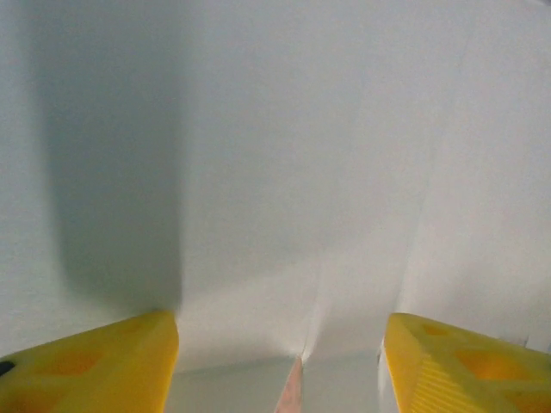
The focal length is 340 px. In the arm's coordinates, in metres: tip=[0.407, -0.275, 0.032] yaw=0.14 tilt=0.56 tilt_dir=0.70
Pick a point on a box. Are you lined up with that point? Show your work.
Box: pixel (284, 155)
Spot straight below the gripper: (252, 300)
Error right in the picture ≈ 0.010 m
Error up in the picture ≈ 0.047 m
Picture right, in the arm's axes = (cos(yaw), sin(yaw)) = (cos(0.14), sin(0.14)) = (0.990, 0.140)
Picture up, in the arm's axes = (-sin(yaw), cos(yaw)) = (-0.140, 0.990)
Move = error right * picture right + error up * picture up = 0.010 * (0.990, 0.140) + 0.047 * (-0.140, 0.990) = (0.003, 0.048) m
Goal = tip + move = (0.407, -0.275) + (0.003, 0.048) = (0.410, -0.227) m
Distance to move = sqrt(0.003^2 + 0.048^2) = 0.048 m
Lined up (within 0.02 m)? 0.048 >= 0.02, so no
